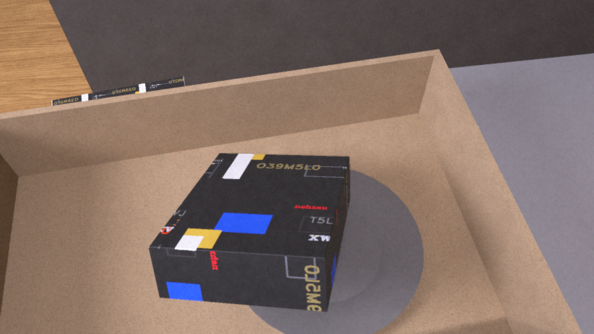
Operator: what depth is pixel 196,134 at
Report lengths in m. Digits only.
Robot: 0.735
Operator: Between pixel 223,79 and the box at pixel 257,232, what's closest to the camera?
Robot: box at pixel 257,232
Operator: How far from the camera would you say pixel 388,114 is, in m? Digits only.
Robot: 0.781
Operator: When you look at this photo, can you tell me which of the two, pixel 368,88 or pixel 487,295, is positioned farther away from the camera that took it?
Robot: pixel 368,88
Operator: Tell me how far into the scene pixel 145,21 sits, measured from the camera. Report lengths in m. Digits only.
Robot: 1.122
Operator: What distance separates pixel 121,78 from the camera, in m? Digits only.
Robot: 1.244
